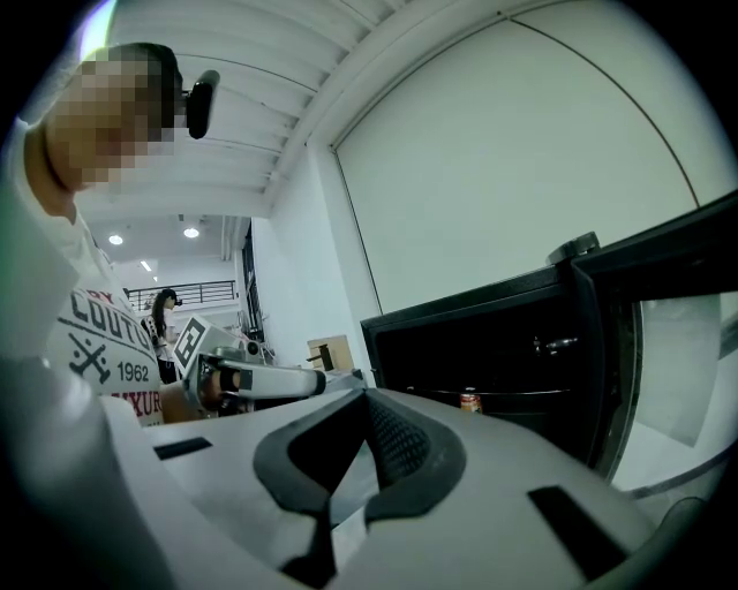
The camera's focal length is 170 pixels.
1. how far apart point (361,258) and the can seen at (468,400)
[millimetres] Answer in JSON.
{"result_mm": 936}
